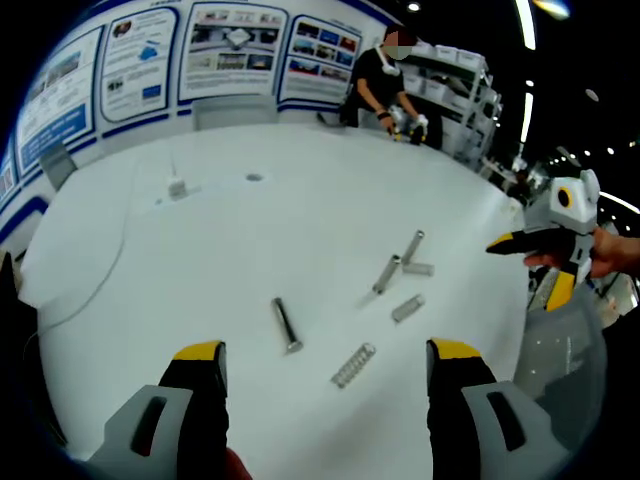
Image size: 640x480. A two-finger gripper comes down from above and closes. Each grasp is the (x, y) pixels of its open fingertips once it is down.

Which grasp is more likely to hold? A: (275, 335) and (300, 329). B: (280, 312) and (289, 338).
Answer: A

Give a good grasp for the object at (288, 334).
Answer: [[269, 329], [298, 320]]

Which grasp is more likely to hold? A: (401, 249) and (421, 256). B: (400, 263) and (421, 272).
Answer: A

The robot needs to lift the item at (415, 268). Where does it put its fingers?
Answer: [[402, 250], [445, 264]]

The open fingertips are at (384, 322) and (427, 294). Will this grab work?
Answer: Yes

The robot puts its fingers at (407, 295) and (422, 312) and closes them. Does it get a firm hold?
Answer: Yes

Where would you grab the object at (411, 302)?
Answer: [[399, 297], [418, 319]]

